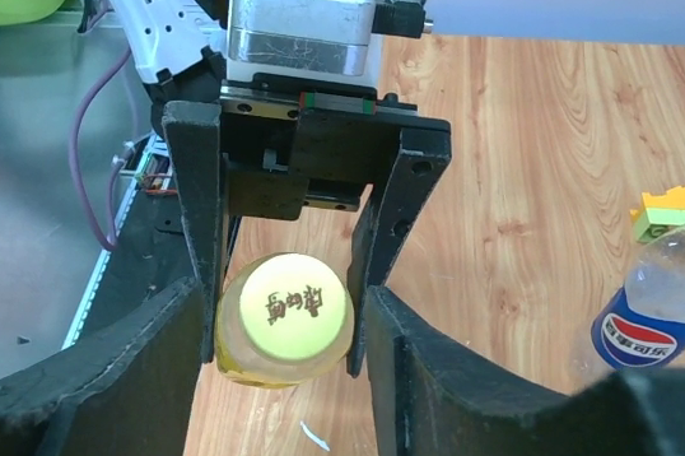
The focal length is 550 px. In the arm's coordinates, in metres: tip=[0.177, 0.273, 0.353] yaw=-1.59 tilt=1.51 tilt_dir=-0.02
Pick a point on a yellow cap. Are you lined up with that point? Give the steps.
Yellow cap: pixel (292, 301)
Where the gripper would land if it went straight down: (282, 293)
Gap right in the image ≈ 0.002 m
Gap up in the image ≈ -0.003 m
Image right, in the arm's axes = (cos(yaw), sin(yaw)) = (cos(-1.59), sin(-1.59)) = (-0.019, -1.000)
Image up, in the arm's axes = (-sin(yaw), cos(yaw)) = (1.000, -0.019)
Move = gap right × image right + gap up × image up = 0.002 × (-0.019, -1.000) + (-0.003) × (1.000, -0.019) = (-0.003, -0.002) m
New position = tip + move = (0.177, 0.273) + (-0.003, -0.002) = (0.174, 0.271) m
Length of the move = √((-0.003)² + (-0.002)²) = 0.004 m
Lined up (within 0.02 m)? 0.004 < 0.02, so yes
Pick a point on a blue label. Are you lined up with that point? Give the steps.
Blue label: pixel (637, 339)
Where the gripper would land if it went straight down: (282, 293)
Gap right in the image ≈ 0.227 m
Gap up in the image ≈ 0.084 m, ignoring height (the point only appears below the landing spot because of the viewpoint)
Image right, in the arm's axes = (cos(yaw), sin(yaw)) = (cos(-1.59), sin(-1.59)) = (-0.019, -1.000)
Image up, in the arm's axes = (-sin(yaw), cos(yaw)) = (1.000, -0.019)
Move = gap right × image right + gap up × image up = 0.227 × (-0.019, -1.000) + 0.084 × (1.000, -0.019) = (0.080, -0.229) m
New position = tip + move = (0.177, 0.273) + (0.080, -0.229) = (0.257, 0.044) m
Length of the move = √(0.080² + (-0.229)²) = 0.243 m
Lined up (within 0.02 m)? 0.243 ≥ 0.02, so no
